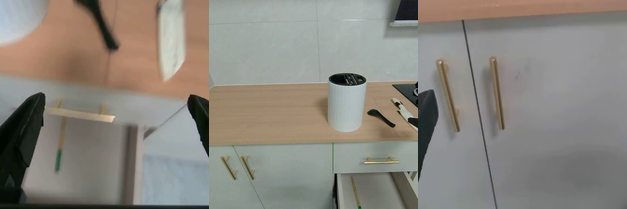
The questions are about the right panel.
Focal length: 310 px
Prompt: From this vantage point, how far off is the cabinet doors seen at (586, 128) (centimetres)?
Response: It's roughly 59.7 centimetres from the lens.

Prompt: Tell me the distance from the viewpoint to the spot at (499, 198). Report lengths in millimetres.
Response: It's about 729 millimetres away.

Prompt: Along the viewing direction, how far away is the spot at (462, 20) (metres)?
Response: I'd say 0.435 metres.

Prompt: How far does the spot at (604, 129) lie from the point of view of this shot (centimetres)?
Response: I'd say 60.4 centimetres.

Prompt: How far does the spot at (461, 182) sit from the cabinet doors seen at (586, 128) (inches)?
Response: I'd say 11.7 inches.

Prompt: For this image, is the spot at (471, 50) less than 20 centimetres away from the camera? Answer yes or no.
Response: no

